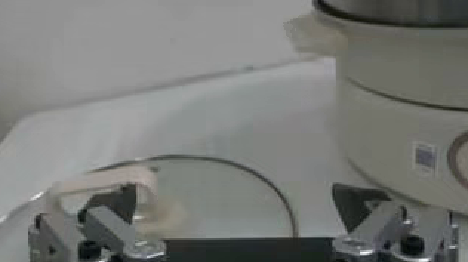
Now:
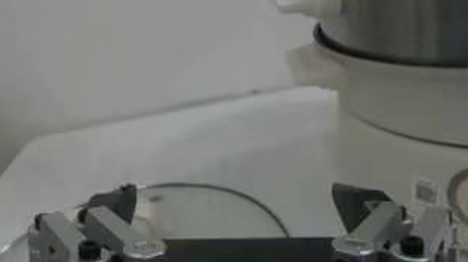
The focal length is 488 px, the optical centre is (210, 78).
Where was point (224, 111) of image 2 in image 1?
[219, 88]
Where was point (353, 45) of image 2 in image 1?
[353, 9]
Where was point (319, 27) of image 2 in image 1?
out of view
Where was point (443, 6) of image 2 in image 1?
out of view
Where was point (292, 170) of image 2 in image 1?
[289, 143]
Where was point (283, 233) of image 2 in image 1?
[281, 202]
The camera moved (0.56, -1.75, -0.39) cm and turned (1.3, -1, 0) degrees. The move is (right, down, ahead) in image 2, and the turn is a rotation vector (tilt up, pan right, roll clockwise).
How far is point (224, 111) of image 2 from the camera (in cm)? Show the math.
Same point in image 1: (219, 88)
Lens distortion: small
Without the rotation = (219, 88) rotated by (-1.3, 1, 0) degrees = (228, 99)
Shift in y = 99 - 111 = -12 px
Pixels from centre = 99 - 78 = 21 px
Depth = (focal length × move down - pixels from centre × move ahead) / shift = (488 × (-1.75) - 21 × (-0.39)) / (-12) = (-854 - (-8.19)) / (-12) = -845.81 / (-12) = 70.5 cm
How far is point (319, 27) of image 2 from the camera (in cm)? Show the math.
Same point in image 1: out of view, so can't triangulate
Depth by eye ≈ 43.1 cm
